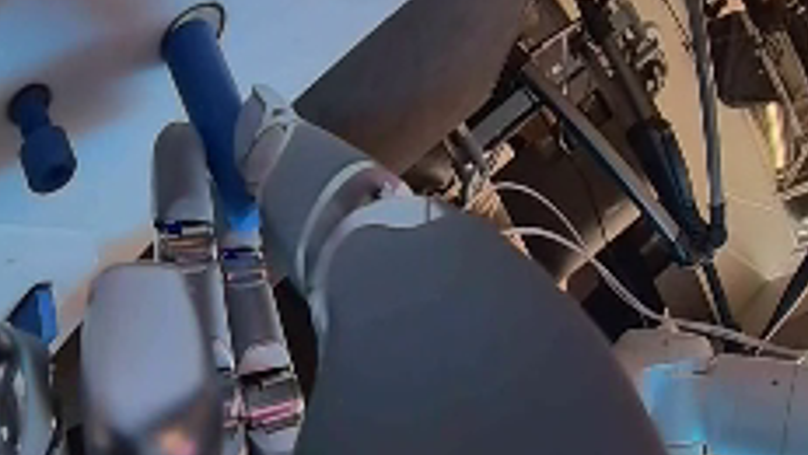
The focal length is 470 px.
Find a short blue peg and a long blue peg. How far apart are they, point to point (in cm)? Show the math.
Short blue peg: pixel (40, 138), depth: about 9.9 cm
Long blue peg: pixel (208, 113), depth: about 12.6 cm
Difference in the image plane: about 3.8 cm
Depth difference = 12.6 - 9.9 = 2.7 cm
Total distance = sqrt(difference in the image plane^2 + depth difference^2) = sqrt(3.8^2 + 2.7^2) = 4.7 cm
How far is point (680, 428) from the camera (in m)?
0.387
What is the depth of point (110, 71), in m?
0.120
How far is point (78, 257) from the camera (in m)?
0.195
